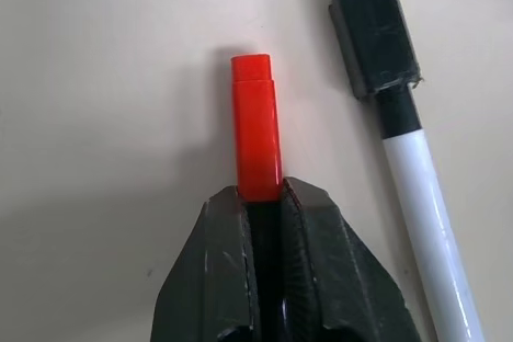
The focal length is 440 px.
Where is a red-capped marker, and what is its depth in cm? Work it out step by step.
Pixel: (255, 126)
Endpoints: (252, 55), (261, 201)
Size in pixels = sqrt((261 - 252)**2 + (201 - 55)**2) = 146 px
Actual size ~ 3.4 cm
Depth = focal length * actual size / size in pixels = 440 * 3.4 / 146 = 10.2 cm
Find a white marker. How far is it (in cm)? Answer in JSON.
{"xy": [426, 224], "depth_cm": 9.8}
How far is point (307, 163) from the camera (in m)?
0.108
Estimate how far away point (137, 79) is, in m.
0.111
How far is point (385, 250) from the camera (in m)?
0.106
